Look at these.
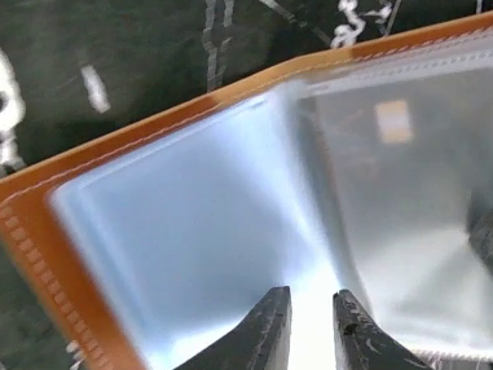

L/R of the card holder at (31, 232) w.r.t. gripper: Left
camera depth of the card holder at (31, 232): 4.4 inches
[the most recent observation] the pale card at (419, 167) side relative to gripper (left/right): Right
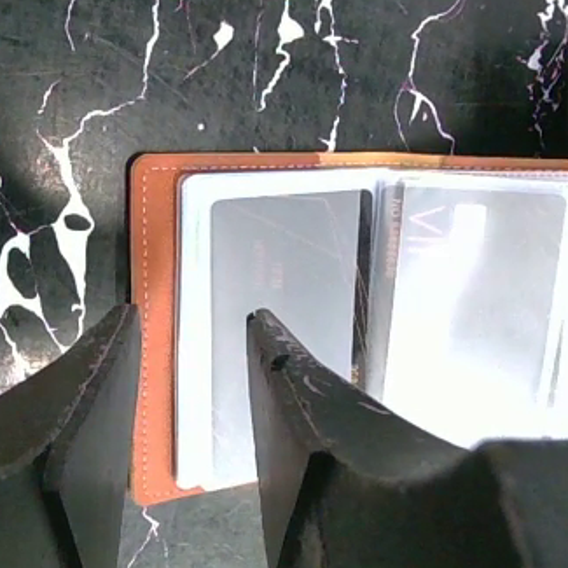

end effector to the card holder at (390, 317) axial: 1.5 inches
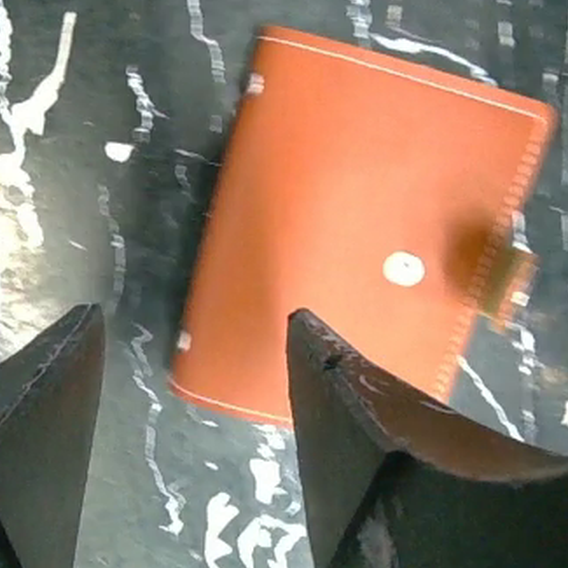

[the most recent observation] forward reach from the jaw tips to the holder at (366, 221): 1.6 inches
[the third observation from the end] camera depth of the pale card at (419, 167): 5.1 inches
